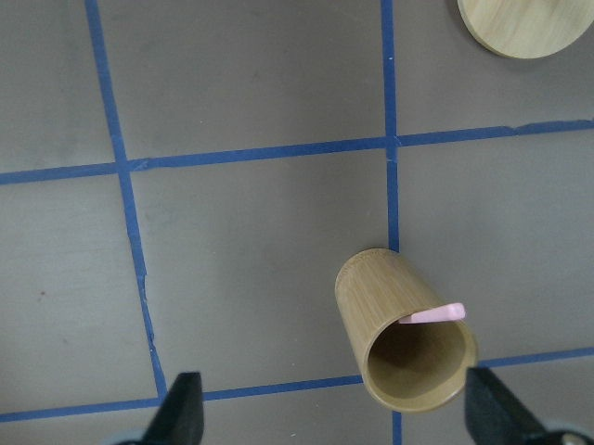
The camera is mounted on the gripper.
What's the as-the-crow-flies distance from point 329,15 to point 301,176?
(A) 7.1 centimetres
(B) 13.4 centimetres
B
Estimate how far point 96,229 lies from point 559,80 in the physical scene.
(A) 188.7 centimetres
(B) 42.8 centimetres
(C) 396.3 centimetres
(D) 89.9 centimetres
B
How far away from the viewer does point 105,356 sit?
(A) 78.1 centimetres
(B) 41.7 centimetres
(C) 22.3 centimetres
B
